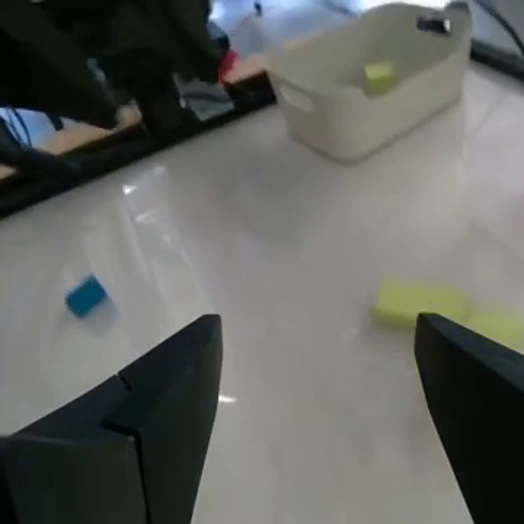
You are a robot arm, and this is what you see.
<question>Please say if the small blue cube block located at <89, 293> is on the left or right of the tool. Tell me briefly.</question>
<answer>Left, as far as I can tell.</answer>
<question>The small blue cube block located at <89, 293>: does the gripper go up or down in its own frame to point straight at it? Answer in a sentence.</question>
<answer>Go down.</answer>
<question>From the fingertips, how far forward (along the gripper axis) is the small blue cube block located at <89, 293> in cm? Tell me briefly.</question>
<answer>Around 27.2 centimeters forward.</answer>
